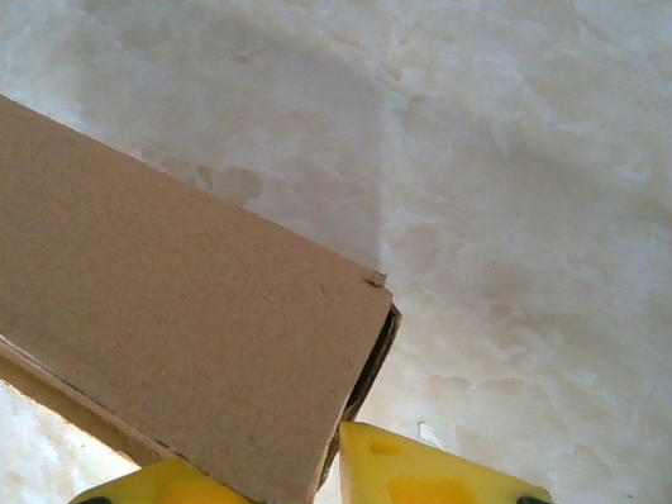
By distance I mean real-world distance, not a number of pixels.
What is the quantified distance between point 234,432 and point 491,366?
188 millimetres

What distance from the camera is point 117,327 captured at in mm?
80

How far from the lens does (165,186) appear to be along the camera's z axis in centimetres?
10.5

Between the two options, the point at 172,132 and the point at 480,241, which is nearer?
the point at 480,241

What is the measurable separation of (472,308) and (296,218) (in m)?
0.099

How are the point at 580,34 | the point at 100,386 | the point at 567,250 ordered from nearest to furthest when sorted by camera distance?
the point at 100,386, the point at 567,250, the point at 580,34

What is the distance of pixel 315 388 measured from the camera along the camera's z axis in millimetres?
78

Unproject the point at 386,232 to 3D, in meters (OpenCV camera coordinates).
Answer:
(0.025, -0.010, 0.253)

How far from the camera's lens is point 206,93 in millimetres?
281

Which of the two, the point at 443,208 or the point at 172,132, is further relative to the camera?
the point at 172,132

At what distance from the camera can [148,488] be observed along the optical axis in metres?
0.065

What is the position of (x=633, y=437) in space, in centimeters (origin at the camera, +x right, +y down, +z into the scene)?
(13.1, 8.2, 22.3)

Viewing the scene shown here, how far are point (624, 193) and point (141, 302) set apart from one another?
9.36 inches

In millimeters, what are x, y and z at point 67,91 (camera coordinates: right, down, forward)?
(-162, -96, 292)

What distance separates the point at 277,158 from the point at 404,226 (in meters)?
0.077

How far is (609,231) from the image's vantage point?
0.792 feet

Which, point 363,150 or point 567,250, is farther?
point 363,150

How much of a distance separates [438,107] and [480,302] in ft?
0.339

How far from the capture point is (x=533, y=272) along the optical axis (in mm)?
241

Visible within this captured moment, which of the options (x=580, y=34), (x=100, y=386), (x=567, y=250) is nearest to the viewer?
(x=100, y=386)

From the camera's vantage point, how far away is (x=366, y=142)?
0.866ft

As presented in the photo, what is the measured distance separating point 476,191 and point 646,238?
3.17 inches

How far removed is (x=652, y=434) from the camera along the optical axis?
0.222 m
